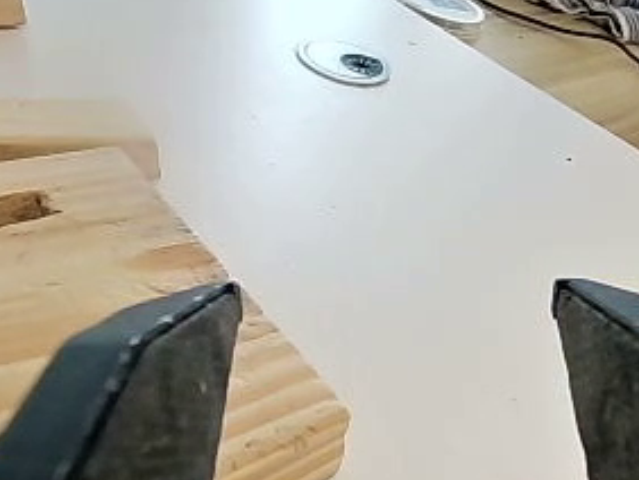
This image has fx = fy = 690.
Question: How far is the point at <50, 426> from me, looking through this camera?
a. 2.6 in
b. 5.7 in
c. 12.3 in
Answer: a.

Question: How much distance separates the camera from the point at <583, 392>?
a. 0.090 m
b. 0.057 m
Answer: a.

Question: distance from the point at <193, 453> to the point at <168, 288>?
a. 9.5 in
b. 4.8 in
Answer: b.

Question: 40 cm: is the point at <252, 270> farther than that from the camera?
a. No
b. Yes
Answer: a.

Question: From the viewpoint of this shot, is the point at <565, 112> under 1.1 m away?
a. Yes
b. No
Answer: a.

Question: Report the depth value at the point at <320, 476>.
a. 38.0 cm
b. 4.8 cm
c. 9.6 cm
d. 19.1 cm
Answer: d.

